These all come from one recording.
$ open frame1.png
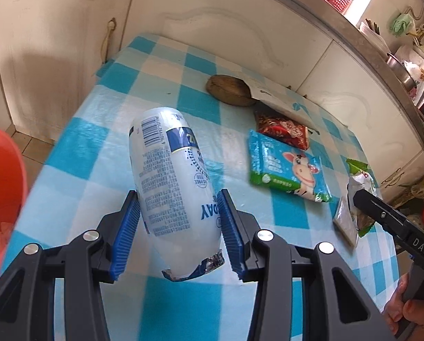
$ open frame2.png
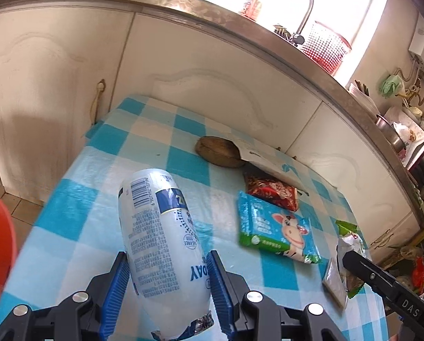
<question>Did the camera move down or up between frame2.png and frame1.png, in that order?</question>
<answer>down</answer>
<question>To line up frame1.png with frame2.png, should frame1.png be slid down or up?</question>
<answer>down</answer>
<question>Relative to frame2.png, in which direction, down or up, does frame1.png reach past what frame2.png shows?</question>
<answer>down</answer>
